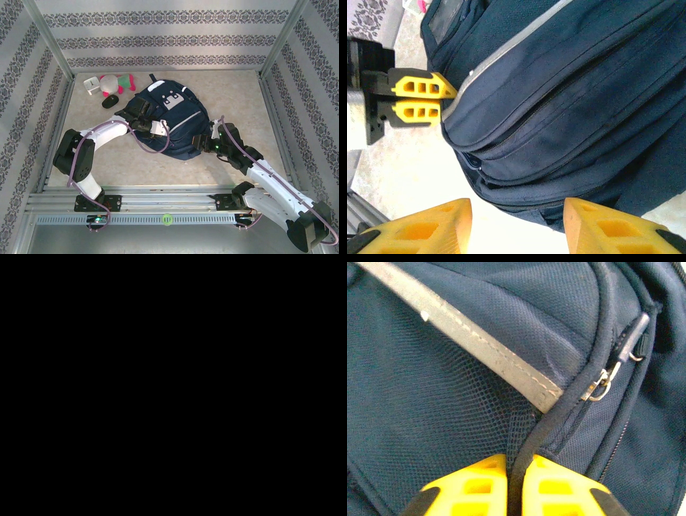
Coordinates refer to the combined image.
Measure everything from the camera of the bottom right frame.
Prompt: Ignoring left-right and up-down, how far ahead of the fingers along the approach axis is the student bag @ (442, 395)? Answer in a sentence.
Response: In the gripper's forward direction, the gap from the tips to the student bag @ (442, 395) measures 23 millimeters.

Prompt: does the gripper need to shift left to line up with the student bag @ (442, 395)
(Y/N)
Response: Y

